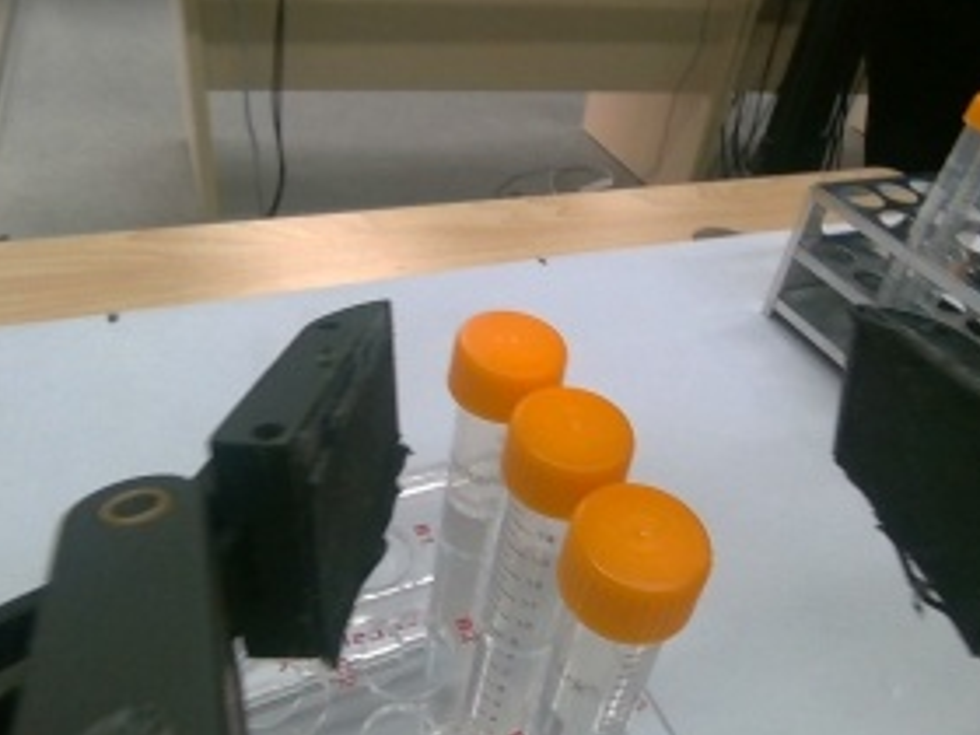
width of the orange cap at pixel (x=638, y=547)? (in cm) Roughly 2.0 cm
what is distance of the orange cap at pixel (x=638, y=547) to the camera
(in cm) Roughly 10.5 cm
